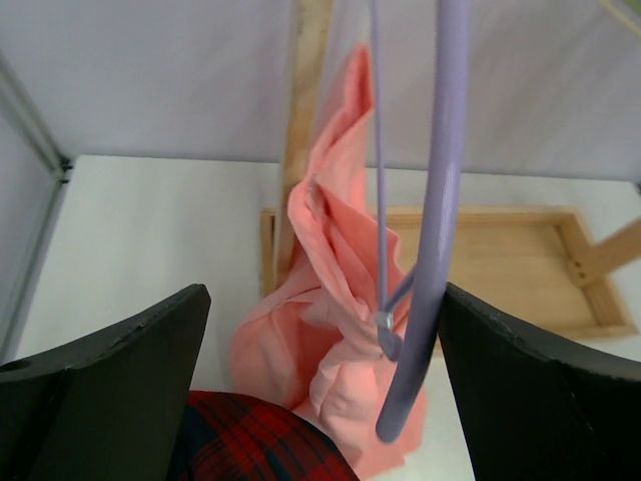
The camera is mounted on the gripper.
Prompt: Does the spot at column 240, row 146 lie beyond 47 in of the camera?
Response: No.

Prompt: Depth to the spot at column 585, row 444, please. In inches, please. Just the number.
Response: 2.5

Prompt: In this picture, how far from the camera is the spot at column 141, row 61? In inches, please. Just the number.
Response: 20.0

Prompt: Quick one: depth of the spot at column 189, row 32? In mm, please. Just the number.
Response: 479

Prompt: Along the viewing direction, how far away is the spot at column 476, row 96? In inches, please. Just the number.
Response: 23.4

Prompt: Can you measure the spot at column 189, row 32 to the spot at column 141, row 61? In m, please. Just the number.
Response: 0.082

